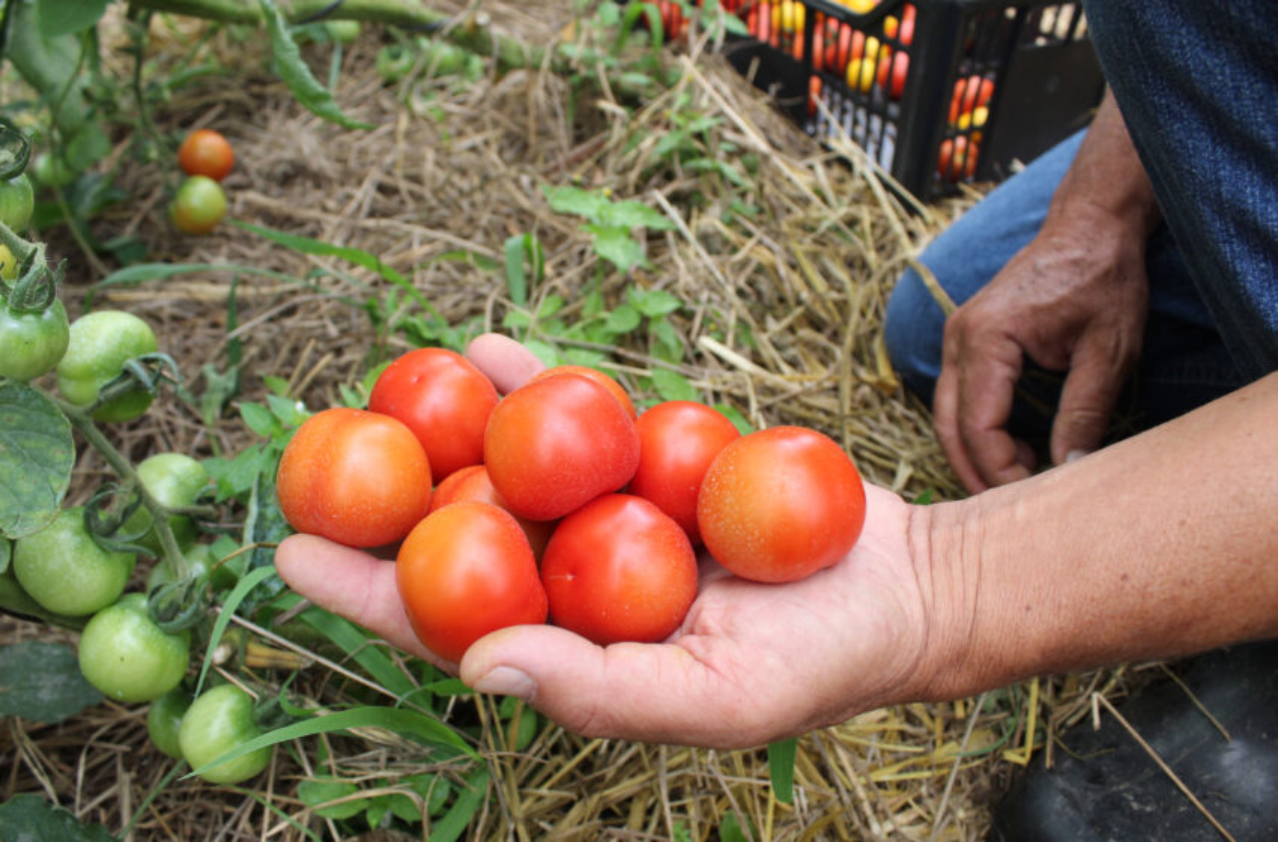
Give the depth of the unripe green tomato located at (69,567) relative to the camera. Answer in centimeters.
34.8 cm.

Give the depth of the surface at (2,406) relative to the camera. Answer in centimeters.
32.2 cm.

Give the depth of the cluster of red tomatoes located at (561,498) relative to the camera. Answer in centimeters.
34.8 cm.

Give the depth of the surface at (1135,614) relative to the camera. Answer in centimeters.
30.9 cm.

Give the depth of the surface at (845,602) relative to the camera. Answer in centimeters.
33.5 cm.

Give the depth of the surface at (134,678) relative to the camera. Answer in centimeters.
35.1 cm.

